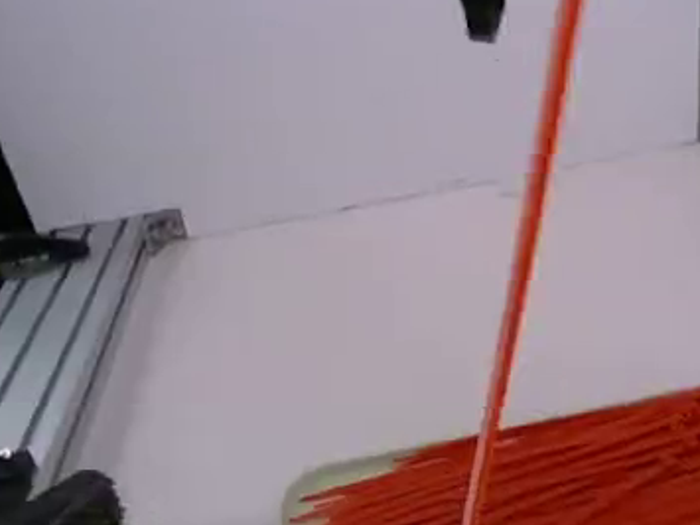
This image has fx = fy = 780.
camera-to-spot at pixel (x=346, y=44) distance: 799 millimeters
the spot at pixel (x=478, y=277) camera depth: 715 millimeters
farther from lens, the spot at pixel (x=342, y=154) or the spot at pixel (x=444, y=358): the spot at pixel (x=342, y=154)
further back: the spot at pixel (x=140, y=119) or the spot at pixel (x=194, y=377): the spot at pixel (x=140, y=119)
